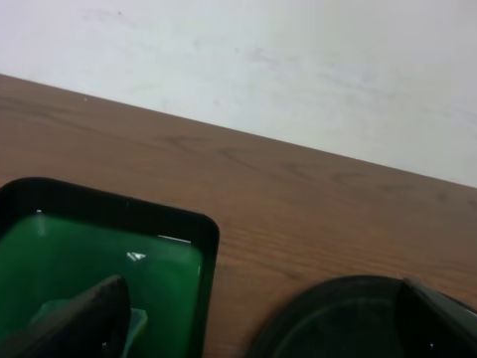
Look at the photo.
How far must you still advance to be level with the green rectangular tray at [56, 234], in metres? 0.165 m
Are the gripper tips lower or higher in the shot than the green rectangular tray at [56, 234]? Lower
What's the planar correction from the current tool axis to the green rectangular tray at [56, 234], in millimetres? Left 186 mm; down 99 mm
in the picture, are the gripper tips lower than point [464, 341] No
